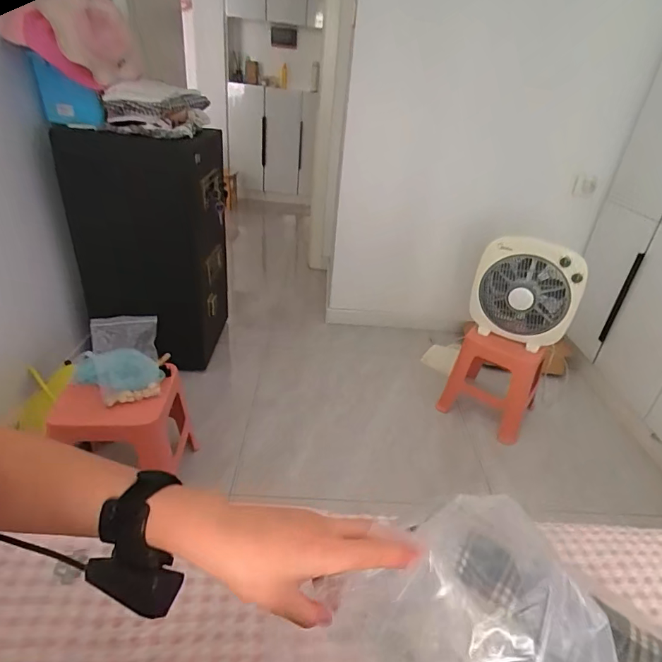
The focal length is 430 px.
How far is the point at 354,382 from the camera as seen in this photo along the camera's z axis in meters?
1.781

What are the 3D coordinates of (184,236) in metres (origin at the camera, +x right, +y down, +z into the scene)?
(-0.539, -0.350, 1.605)

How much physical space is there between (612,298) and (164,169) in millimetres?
1880

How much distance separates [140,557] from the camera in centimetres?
32.7

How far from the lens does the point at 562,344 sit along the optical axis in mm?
2021

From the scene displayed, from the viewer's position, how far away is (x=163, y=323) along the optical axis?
177.2 cm

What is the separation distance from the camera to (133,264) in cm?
164.6

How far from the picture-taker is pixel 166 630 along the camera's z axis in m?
0.566

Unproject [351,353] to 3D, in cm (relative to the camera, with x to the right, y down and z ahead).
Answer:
(9.6, 10.5, 196.3)

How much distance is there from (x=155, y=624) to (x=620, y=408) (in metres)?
1.881

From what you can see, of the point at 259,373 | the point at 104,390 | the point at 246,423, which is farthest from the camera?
the point at 259,373

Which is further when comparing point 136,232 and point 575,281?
point 136,232

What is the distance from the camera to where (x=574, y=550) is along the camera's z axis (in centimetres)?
72.3

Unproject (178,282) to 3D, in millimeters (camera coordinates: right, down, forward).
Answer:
(-596, -189, 1711)

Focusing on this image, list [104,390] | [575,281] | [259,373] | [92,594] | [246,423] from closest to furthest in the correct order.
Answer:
1. [92,594]
2. [104,390]
3. [575,281]
4. [246,423]
5. [259,373]

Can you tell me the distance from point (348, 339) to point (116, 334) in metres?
1.162

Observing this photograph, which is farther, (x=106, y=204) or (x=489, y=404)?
(x=489, y=404)

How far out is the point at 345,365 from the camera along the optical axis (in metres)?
1.875

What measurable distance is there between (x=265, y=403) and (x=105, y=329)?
806mm

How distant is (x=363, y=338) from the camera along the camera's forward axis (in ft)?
6.807

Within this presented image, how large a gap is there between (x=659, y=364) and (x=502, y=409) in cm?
66.7

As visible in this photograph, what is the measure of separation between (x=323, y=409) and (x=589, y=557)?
109.6cm

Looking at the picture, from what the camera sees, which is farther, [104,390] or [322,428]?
[322,428]
